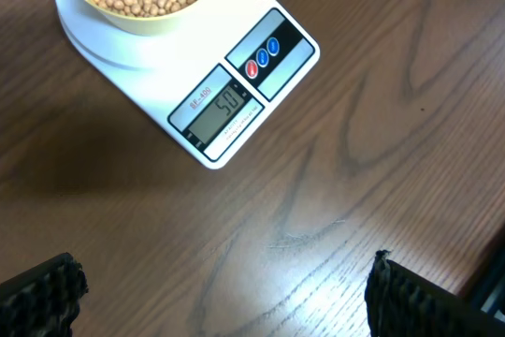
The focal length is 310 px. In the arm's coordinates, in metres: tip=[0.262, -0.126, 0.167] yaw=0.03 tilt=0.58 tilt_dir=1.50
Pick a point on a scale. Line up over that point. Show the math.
Scale: pixel (208, 75)
Spot straight below the gripper: (212, 231)
Error right in the picture ≈ -0.007 m
Error up in the picture ≈ 0.133 m
Picture right, in the arm's axes = (cos(yaw), sin(yaw)) = (cos(0.03), sin(0.03)) = (1.000, 0.030)
Picture up, in the arm's axes = (-sin(yaw), cos(yaw)) = (-0.030, 1.000)
Move = error right × picture right + error up × picture up = -0.007 × (1.000, 0.030) + 0.133 × (-0.030, 1.000) = (-0.011, 0.133) m
Target = tip + move = (0.262, -0.126) + (-0.011, 0.133) = (0.251, 0.007) m
Length of the move = √((-0.011)² + 0.133²) = 0.133 m
Lined up already (within 0.02 m)? 0.133 ≥ 0.02, so no
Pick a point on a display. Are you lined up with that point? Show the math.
Display: pixel (226, 104)
Spot straight below the gripper: (212, 231)
Error right in the picture ≈ 0.010 m
Error up in the picture ≈ 0.110 m
Picture right, in the arm's axes = (cos(yaw), sin(yaw)) = (cos(0.03), sin(0.03)) = (1.000, 0.030)
Picture up, in the arm's axes = (-sin(yaw), cos(yaw)) = (-0.030, 1.000)
Move = error right × picture right + error up × picture up = 0.010 × (1.000, 0.030) + 0.110 × (-0.030, 1.000) = (0.007, 0.110) m
Target = tip + move = (0.262, -0.126) + (0.007, 0.110) = (0.269, -0.016) m
Length of the move = √(0.007² + 0.110²) = 0.110 m
Lined up (within 0.02 m)? 0.110 ≥ 0.02, so no
